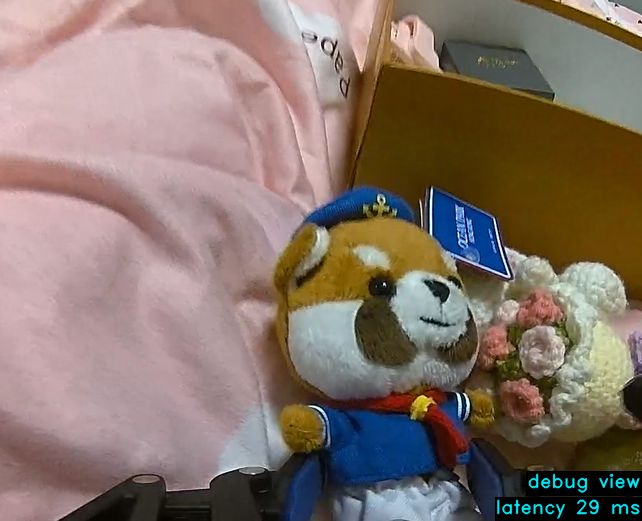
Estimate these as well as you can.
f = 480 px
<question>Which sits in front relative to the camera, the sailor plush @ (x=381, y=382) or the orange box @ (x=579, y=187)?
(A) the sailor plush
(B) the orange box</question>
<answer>(A)</answer>
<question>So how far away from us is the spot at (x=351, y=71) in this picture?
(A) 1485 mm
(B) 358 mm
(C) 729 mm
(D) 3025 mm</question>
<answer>(B)</answer>
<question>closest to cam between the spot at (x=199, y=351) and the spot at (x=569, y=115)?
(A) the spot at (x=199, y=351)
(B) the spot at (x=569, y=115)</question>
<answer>(A)</answer>
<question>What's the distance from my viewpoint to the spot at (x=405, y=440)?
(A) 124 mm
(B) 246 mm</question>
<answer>(A)</answer>
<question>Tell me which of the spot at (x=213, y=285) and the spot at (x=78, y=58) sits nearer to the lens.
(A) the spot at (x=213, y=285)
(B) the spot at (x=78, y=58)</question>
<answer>(A)</answer>
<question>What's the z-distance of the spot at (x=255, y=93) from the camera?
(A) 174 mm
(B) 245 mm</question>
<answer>(B)</answer>
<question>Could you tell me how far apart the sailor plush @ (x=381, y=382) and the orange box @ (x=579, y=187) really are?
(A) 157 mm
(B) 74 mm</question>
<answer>(A)</answer>
